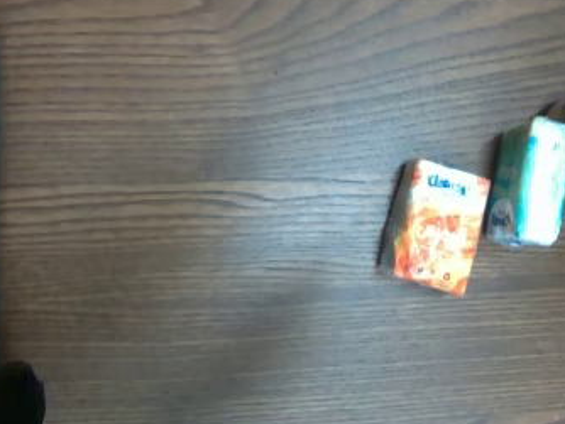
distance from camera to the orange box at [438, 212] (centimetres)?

about 33.6 cm

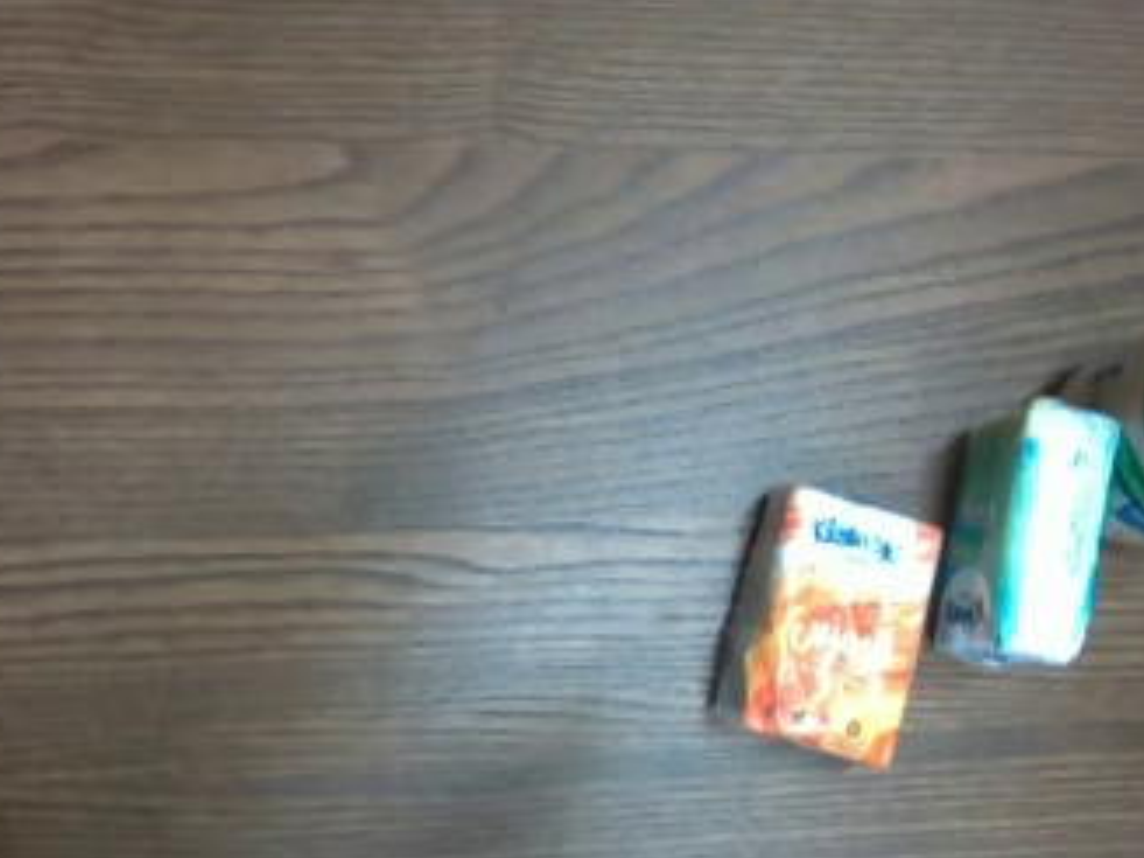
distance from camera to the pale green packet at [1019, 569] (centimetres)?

about 32.4 cm

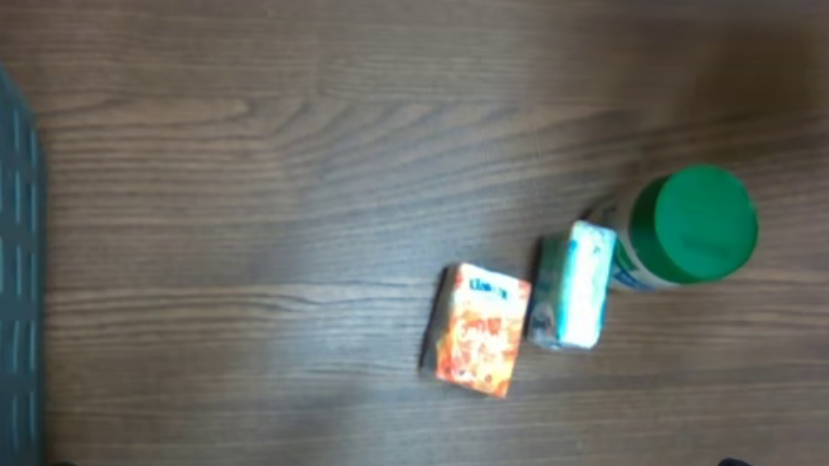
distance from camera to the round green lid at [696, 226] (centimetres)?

about 30.0 cm

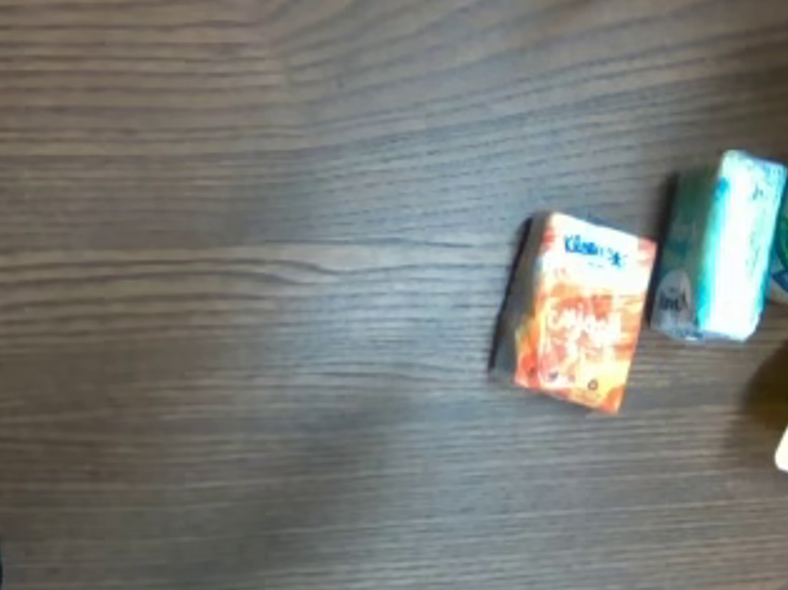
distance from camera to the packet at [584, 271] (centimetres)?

about 33.7 cm

